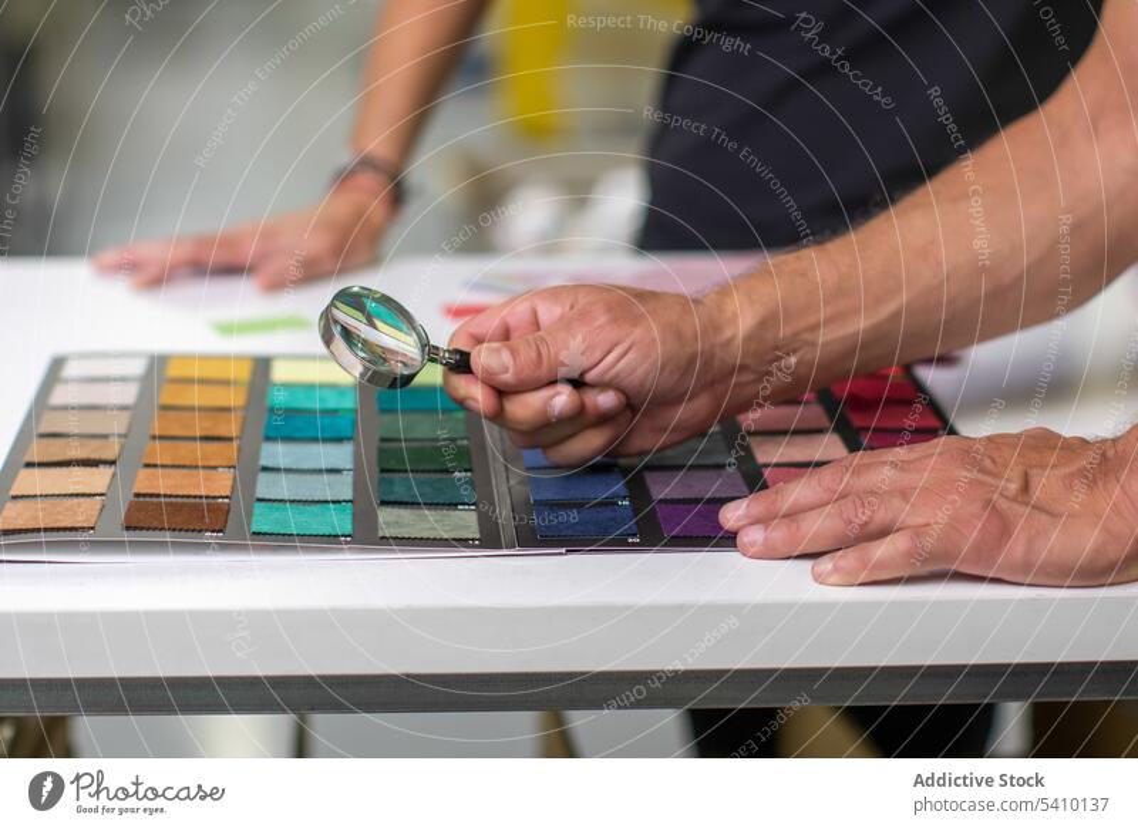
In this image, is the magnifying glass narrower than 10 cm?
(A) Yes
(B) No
A
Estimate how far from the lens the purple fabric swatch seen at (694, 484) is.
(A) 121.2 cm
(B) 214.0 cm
A
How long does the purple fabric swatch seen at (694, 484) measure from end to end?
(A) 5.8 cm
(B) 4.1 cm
A
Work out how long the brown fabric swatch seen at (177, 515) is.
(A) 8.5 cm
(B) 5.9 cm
B
